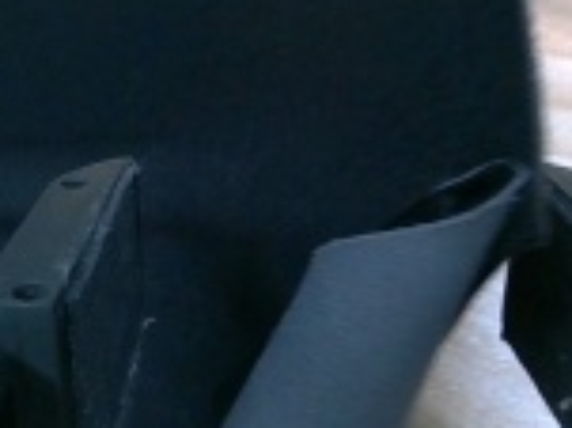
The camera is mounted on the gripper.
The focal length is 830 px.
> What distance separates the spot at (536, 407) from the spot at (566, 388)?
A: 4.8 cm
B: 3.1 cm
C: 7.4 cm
A
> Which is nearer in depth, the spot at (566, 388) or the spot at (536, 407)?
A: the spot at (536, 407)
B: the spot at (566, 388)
B
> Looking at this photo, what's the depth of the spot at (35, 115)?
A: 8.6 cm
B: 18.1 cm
B
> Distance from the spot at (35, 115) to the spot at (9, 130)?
0.7 cm
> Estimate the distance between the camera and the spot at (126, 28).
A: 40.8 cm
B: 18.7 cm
B
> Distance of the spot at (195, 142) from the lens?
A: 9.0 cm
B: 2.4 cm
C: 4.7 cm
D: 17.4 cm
D
